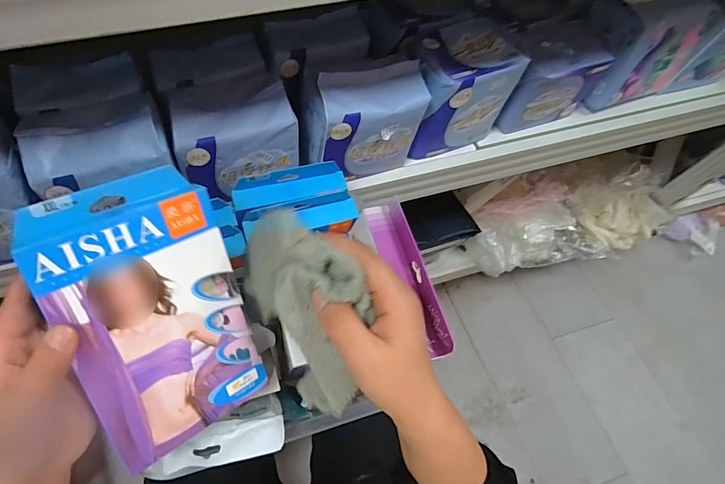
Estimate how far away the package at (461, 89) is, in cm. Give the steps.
Edge pixels: (470, 18), (470, 144)
Real size: about 15.9 cm
Size in pixels = 144 - 18 = 126 px
Focal length: about 390 px
Depth = focal length * real size / size in pixels = 390 * 15.9 / 126 = 49.2 cm
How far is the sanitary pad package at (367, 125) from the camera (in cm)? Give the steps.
Edge pixels: (303, 97), (431, 97)
Real size: about 14.8 cm
Size in pixels = 431 - 303 = 128 px
Depth = focal length * real size / size in pixels = 390 * 14.8 / 128 = 45.1 cm
